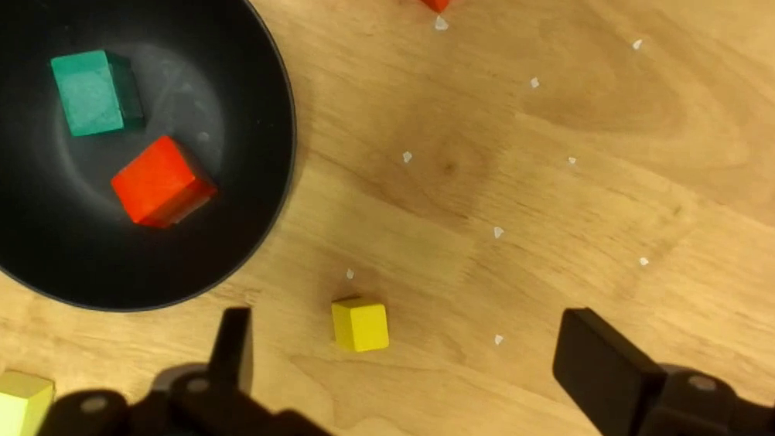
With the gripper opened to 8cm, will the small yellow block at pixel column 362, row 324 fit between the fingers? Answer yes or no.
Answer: Yes
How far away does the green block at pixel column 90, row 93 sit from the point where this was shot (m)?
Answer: 0.272m
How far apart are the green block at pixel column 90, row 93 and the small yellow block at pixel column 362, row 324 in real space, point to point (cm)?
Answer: 18.9cm
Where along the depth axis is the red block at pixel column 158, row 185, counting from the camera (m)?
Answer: 0.287m
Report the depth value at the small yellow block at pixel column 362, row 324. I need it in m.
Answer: 0.334m
